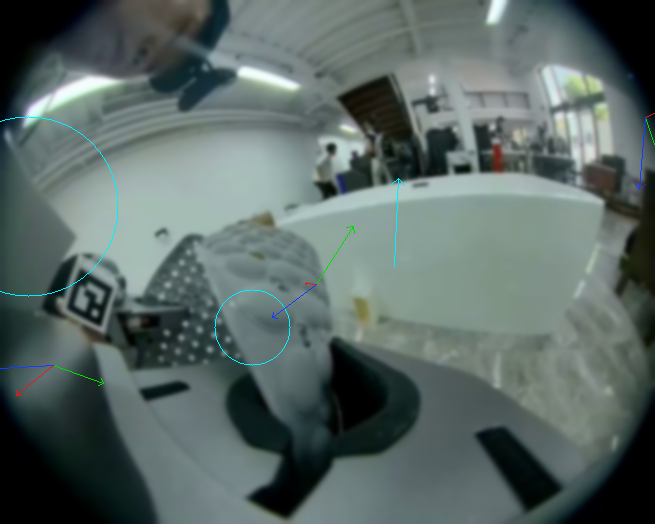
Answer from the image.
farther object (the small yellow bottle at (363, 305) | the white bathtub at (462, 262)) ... the small yellow bottle
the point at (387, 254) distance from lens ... 55 centimeters
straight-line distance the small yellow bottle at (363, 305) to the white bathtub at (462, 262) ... 43 centimeters
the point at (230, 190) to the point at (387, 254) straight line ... 283 centimeters
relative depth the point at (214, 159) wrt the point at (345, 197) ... 90 centimeters
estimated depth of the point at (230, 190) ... 226 centimeters
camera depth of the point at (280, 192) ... 308 centimeters
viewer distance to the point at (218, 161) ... 199 centimeters
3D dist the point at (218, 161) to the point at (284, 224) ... 254 centimeters
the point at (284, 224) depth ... 77 centimeters
